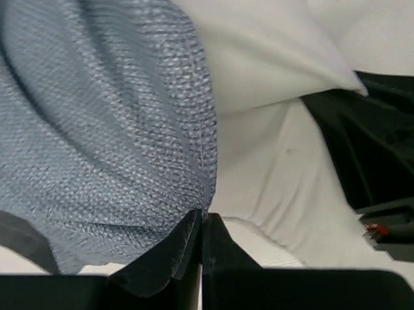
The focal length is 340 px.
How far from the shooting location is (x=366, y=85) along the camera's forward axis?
0.162m

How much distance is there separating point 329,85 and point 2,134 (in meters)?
0.176

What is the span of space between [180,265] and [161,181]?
8.5cm

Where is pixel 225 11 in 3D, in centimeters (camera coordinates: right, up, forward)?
(0.9, 7.0, 16.6)

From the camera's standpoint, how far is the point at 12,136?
182 mm

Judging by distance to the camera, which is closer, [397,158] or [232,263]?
[232,263]

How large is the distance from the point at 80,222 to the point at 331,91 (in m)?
0.146

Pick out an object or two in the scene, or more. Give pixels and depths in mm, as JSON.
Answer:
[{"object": "pillowcase", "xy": [72, 106], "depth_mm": 174}]

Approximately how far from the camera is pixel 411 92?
13.9cm

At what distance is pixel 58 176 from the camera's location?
0.175 metres

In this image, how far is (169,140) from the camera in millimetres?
162

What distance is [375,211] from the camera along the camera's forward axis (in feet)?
0.510

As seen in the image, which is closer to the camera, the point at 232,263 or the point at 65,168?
the point at 232,263

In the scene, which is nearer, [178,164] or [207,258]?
[207,258]

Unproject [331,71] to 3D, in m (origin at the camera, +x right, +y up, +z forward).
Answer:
(0.061, 0.041, 0.164)

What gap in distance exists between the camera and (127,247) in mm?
171

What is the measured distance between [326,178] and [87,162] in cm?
14.2

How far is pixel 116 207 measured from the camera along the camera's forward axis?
0.169m
